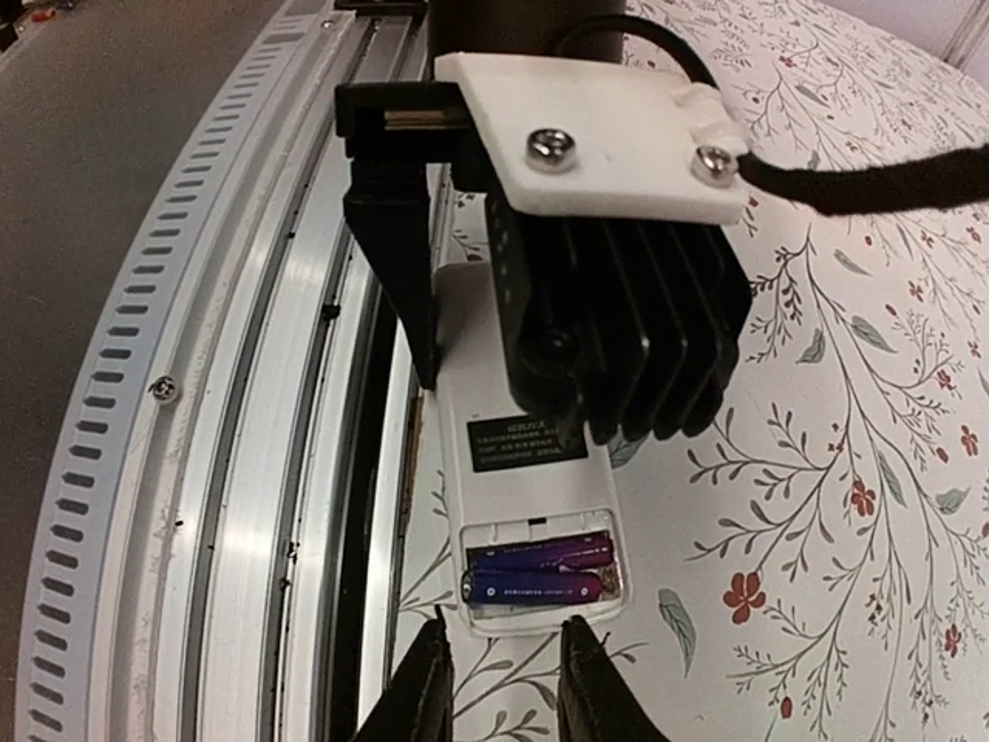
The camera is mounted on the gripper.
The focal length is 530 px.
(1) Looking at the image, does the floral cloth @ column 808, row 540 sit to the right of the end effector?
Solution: yes
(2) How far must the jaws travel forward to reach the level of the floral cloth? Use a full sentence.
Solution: Looking down the gripper's axis, the fingertips are behind the floral cloth by 6.6 cm.
